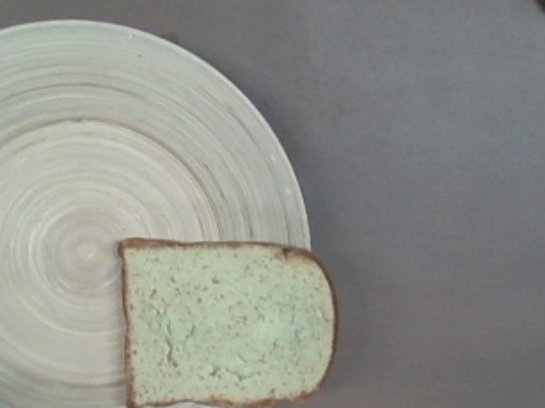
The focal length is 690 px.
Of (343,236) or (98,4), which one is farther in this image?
(343,236)

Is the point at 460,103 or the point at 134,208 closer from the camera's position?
the point at 134,208

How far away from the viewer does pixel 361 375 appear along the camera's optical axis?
1.680 feet

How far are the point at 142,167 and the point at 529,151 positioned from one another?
0.283 metres

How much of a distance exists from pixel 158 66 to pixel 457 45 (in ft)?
0.702

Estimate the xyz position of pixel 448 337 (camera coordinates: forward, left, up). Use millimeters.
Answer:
(520, -133, -102)

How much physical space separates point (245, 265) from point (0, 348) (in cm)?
18.0

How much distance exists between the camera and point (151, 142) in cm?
46.5

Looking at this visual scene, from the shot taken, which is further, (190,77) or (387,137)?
(387,137)

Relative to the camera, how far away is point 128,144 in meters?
0.465

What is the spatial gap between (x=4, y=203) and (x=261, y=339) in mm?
195

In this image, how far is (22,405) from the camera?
45.4 cm

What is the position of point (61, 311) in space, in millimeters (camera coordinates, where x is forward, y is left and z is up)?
(468, 147, -75)

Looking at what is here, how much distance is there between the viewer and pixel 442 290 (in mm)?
517

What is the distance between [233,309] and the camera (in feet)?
1.460

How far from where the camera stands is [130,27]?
476 millimetres

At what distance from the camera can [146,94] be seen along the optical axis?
454 mm

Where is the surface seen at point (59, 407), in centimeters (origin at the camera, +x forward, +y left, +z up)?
(46.0, 14.8, -14.1)

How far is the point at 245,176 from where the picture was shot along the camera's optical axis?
1.521 feet

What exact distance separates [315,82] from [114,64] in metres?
0.139

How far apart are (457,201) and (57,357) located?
309 mm
